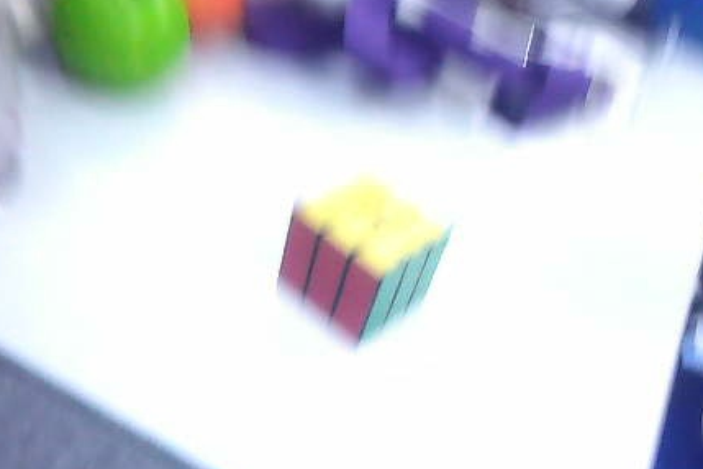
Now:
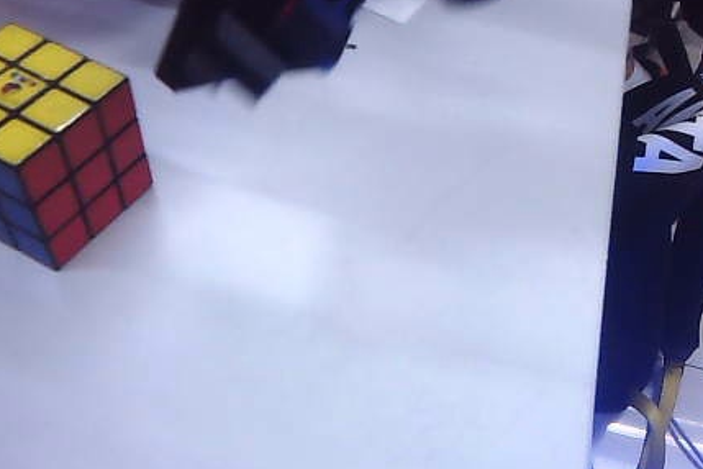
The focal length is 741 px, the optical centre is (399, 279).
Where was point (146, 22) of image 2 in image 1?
[353, 110]
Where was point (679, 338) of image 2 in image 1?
out of view
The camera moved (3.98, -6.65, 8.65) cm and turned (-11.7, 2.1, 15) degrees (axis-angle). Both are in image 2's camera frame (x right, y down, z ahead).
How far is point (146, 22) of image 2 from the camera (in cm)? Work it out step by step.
Same point in image 1: (353, 110)
Lens distortion: small
Corrected for the turn = (353, 110) rotated by (11.7, -2.1, -15) degrees = (256, -35)
Parallax in x = 256 − 146 = 110 px
Pixels from centre = 256 − 399 = -143 px
Depth = (focal length × move right − pixels from centre × move ahead) / parallax = (741 × 3.98 − (-143) × 8.65) / 110 = (2949.18 − (-1236.95)) / 110 = 4186.13 / 110 = 38.1 cm
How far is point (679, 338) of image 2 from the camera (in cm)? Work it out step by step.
Same point in image 1: out of view, so can't triangulate
Estimated depth ≈ 116.3 cm
